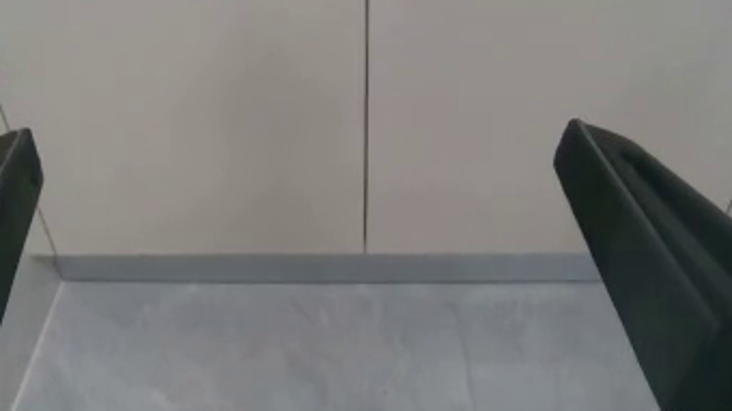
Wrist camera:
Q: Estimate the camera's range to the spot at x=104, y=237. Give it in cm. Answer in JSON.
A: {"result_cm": 88}
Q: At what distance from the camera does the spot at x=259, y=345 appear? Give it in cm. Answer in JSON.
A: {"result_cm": 95}
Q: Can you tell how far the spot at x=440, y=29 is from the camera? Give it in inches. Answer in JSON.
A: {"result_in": 28}
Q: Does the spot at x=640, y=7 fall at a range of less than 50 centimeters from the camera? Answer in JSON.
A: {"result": false}
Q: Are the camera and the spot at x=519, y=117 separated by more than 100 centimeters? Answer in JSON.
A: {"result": false}
